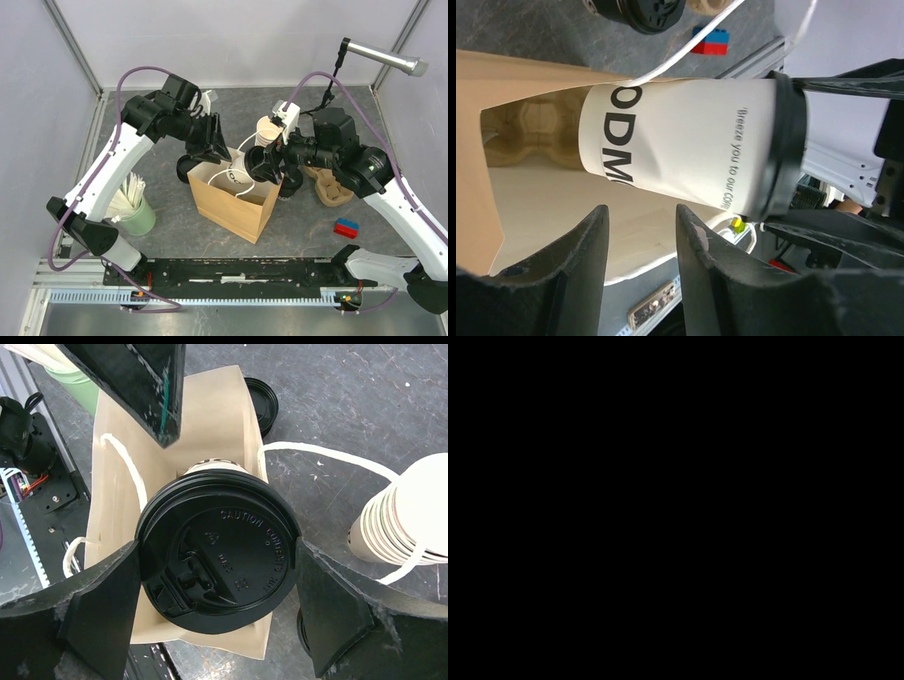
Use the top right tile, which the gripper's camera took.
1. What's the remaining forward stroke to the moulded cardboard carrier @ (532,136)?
About 15.2 cm
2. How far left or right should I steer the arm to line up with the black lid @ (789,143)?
6.9 cm right
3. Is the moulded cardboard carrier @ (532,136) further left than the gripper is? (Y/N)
Y
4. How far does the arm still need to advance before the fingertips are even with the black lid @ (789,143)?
About 1.7 cm
